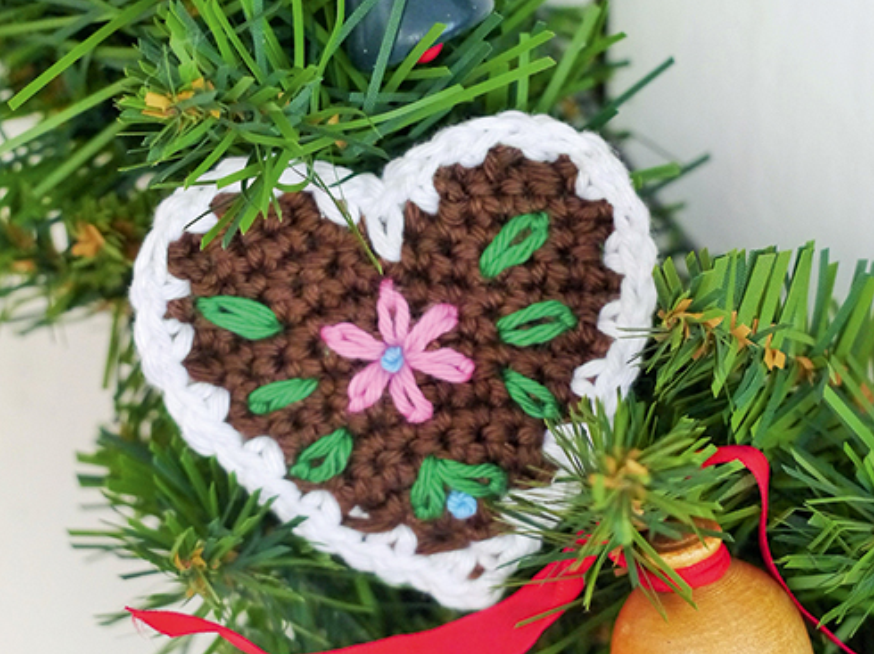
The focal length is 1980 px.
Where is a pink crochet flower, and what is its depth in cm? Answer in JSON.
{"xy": [398, 355], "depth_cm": 31.1}
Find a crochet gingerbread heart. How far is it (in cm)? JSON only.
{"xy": [404, 337], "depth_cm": 31.1}
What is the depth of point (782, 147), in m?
0.351
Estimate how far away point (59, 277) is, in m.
0.343
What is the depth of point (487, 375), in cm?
31.1
